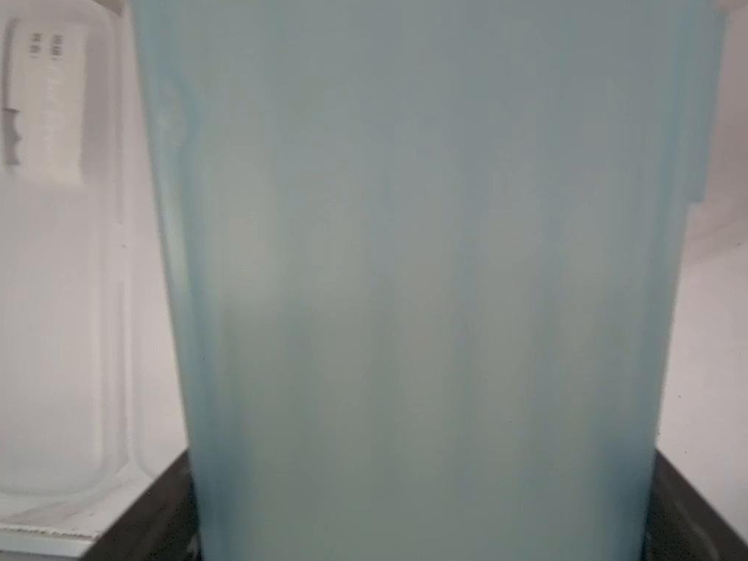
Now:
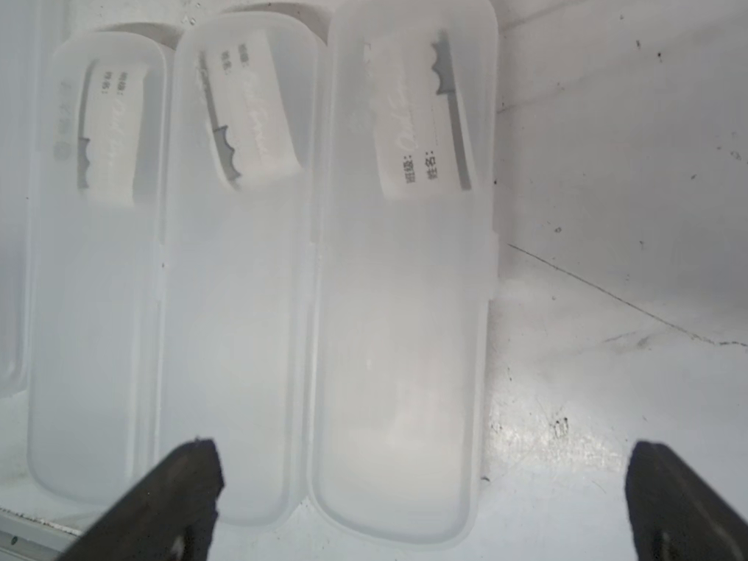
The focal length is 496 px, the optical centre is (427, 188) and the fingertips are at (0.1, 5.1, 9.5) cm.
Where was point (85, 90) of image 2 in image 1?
[6, 54]
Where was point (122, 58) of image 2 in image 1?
[51, 18]
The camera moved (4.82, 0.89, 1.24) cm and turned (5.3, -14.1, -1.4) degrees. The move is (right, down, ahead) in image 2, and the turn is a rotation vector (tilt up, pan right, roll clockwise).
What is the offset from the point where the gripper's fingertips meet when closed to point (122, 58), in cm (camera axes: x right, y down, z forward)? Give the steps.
In image 1: (51, 18)
Lens distortion: small
Corrected for the turn = (51, 18) rotated by (-5.3, 14.1, 1.4) degrees = (225, 80)
Parallax in x = 225 - 122 = 103 px
Pixels from centre = 225 - 427 = -202 px
Depth = (focal length · move right - pixels from centre · move ahead) / parallax = (496 · 4.82 - (-202) · 1.24) / 103 = (2390.72 - (-250.48)) / 103 = 2641.2 / 103 = 25.6 cm
Right of the camera ≈ -15.8 cm
Down from the camera ≈ -6.3 cm
Offset = (right, down, depth) - fingertips = (-15.8, -6.3, 25.6) - (0.1, 5.1, 9.5) = (-15.9, -11.4, 16.1) cm
If I closed now, would that point be between the fingertips? no
